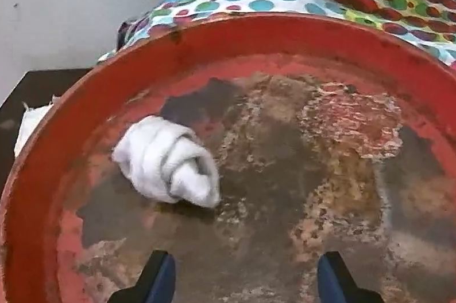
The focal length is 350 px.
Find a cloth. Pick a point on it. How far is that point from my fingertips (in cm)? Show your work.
Where the fingertips would meet: pixel (243, 255), depth ~ 13.1 cm
Cloth: pixel (159, 154), depth ~ 18.3 cm
Forward = object depth - fingertip depth = 18.3 - 13.1 = 5.2 cm
Right of the fingertips ~ -4.5 cm
Down from the fingertips ~ -3.9 cm
Distance = sqrt(forward**2 + right**2 + down**2) = sqrt(5.2**2 + (-4.5)**2 + (-3.9)**2) = 7.9 cm
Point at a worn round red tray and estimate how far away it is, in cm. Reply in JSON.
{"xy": [348, 142], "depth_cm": 23.4}
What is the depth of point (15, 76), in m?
0.615
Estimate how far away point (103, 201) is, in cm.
21.5
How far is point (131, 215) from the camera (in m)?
0.208
